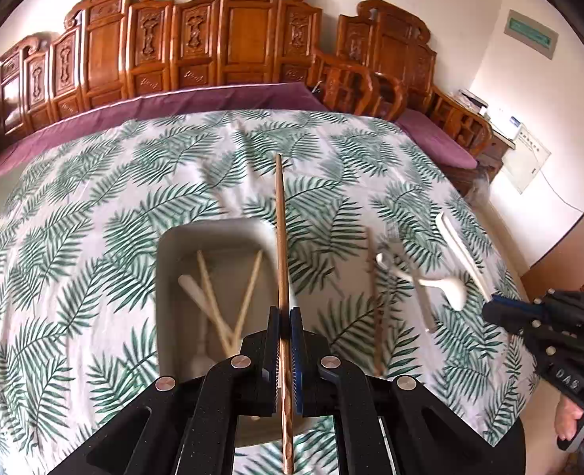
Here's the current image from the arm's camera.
- Looking at this photo, what's the depth of point (225, 235)? Round it.
- Maybe 0.26 m.
- how far away is point (326, 50) from point (112, 170)
Round it.
- 1.17 m
- Compute the depth of point (326, 50) in camera coordinates. Round it.
- 0.98 m from the camera.
- depth from camera for point (211, 210)
Round it.
- Around 0.32 m.
- Under 0.12 m from the camera, point (416, 302)? Yes or no?
- no
- Is point (112, 170) set back farther from the camera than point (336, 374)? Yes or no?
- yes
